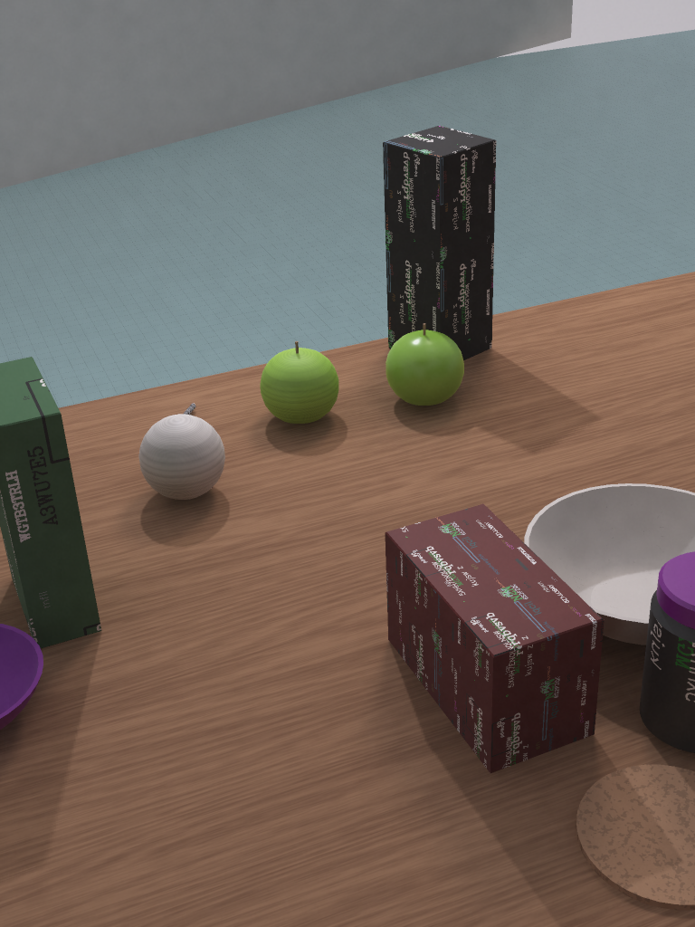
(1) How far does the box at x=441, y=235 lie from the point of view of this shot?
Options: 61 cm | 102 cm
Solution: 102 cm
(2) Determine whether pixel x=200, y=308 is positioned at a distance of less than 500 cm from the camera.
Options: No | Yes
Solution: Yes
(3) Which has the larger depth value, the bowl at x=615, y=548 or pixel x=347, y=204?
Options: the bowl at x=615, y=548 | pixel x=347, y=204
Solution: pixel x=347, y=204
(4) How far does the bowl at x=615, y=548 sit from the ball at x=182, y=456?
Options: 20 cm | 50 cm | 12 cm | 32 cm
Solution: 32 cm
